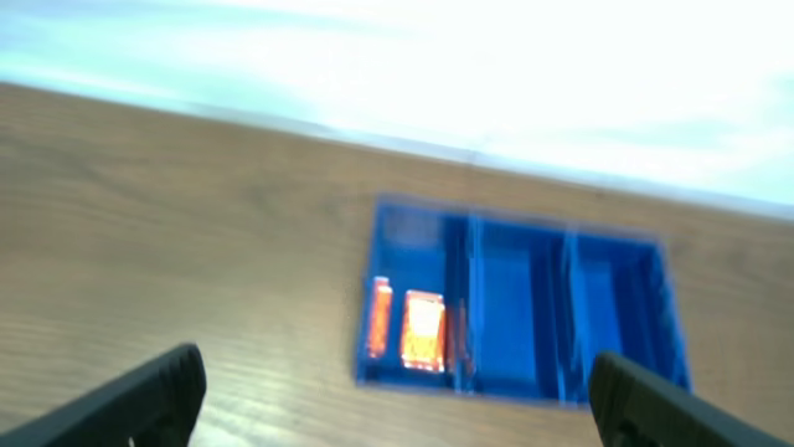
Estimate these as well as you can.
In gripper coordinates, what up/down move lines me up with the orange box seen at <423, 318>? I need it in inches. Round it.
It's 7 in down.
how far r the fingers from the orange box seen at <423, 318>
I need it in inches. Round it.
12 in from the fingertips.
